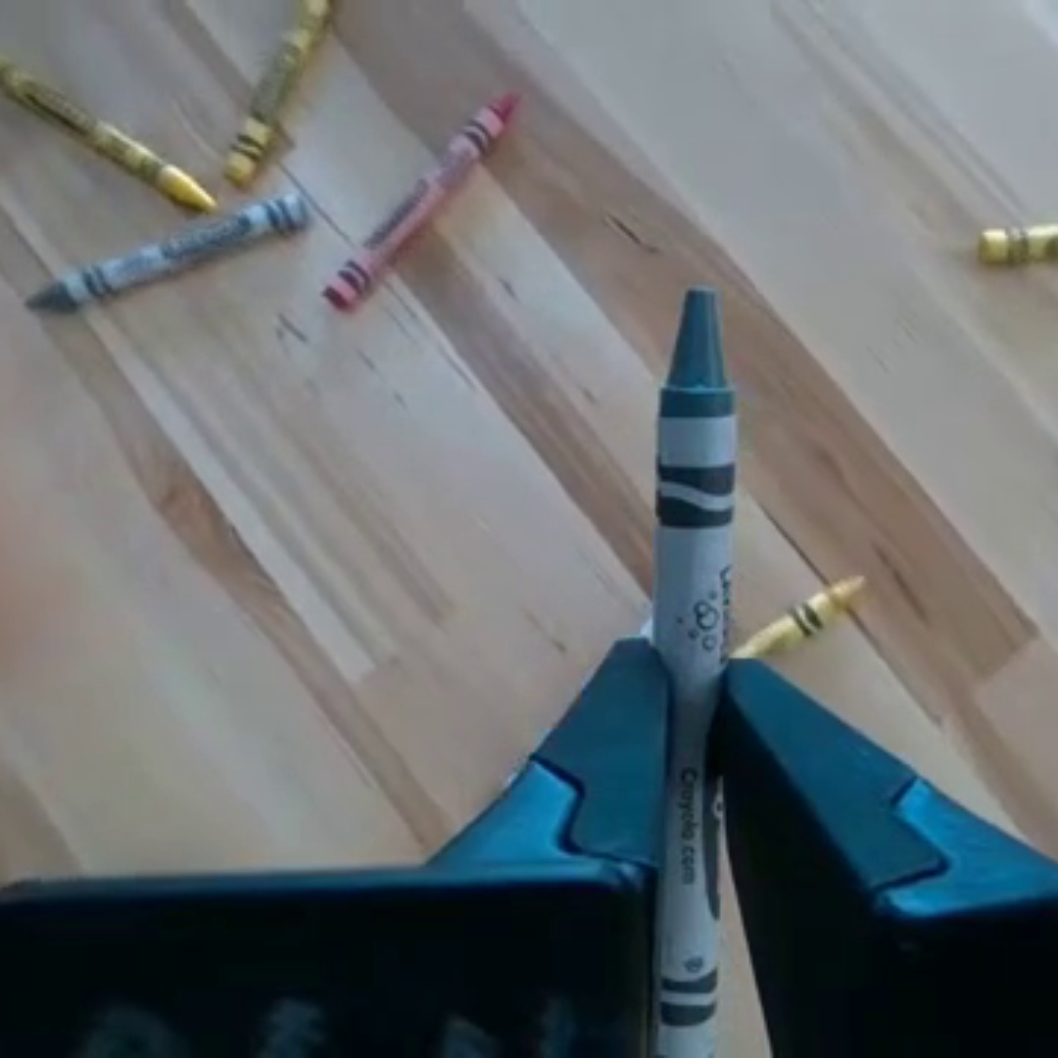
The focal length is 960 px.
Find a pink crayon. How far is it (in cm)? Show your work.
Location: (471, 145)
Edge pixels: (333, 304), (514, 95)
Apparent size = √((514 - 333)² + (304 - 95)²) = 276 px
Actual size ≈ 9.0 cm
Distance from the camera = focal length × actual size / apparent size = 960 × 9.0 / 276 = 31.3 cm
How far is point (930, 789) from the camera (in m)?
0.074
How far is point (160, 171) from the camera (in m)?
0.307
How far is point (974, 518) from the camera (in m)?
0.295
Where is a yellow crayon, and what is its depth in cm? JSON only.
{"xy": [22, 86], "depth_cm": 31.2}
